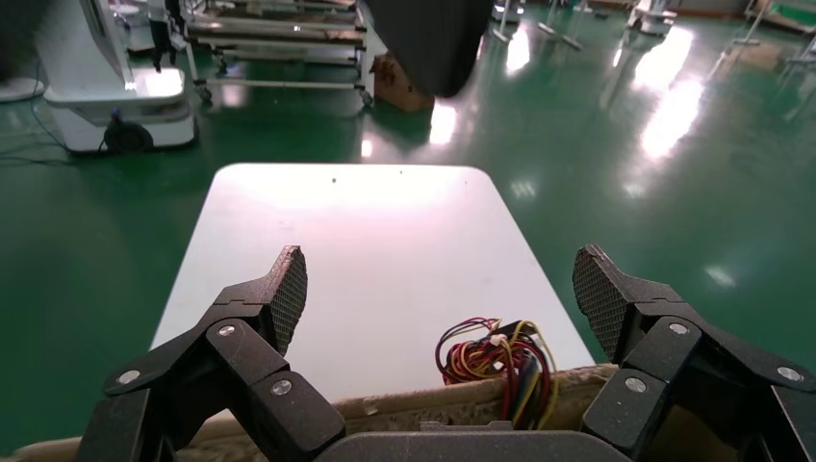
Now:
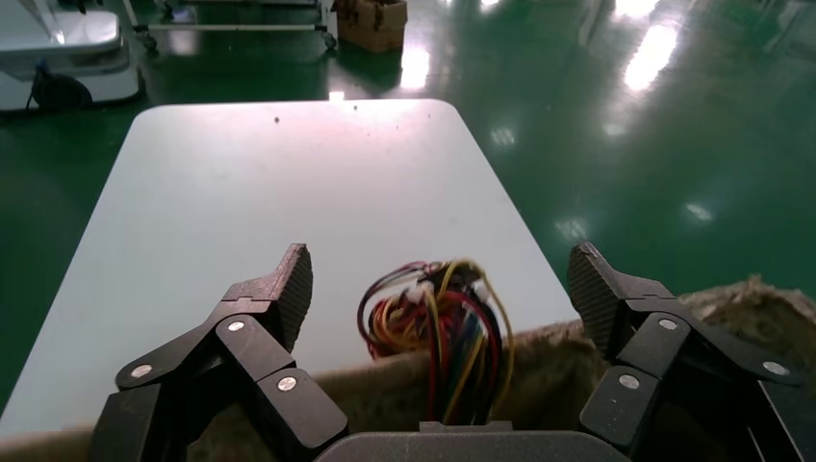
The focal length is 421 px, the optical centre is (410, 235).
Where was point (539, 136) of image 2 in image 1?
[560, 195]
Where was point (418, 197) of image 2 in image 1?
[456, 255]
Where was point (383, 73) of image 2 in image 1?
[414, 130]
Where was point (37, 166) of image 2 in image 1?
[101, 201]
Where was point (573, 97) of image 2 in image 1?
[593, 160]
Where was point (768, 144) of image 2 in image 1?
[787, 213]
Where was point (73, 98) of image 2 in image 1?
[137, 142]
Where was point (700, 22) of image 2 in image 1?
[718, 93]
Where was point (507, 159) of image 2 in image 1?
[529, 216]
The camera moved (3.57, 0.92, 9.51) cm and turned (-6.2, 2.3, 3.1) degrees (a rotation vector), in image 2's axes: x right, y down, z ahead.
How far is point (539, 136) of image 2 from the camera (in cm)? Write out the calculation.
In image 1: (560, 195)
Lens distortion: small
Corrected for the turn = (560, 195) rotated by (6.2, -2.3, -3.1) degrees = (540, 142)
Disparity in y = 142 - 136 = 6 px, too small to triangulate
Depth ≈ 201.9 cm
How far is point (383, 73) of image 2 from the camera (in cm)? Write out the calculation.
In image 1: (414, 130)
Lens distortion: small
Corrected for the turn = (414, 130) rotated by (6.2, -2.3, -3.1) degrees = (390, 80)
Disparity in x = 390 - 383 = 7 px, too small to triangulate
Depth ≈ 234.9 cm
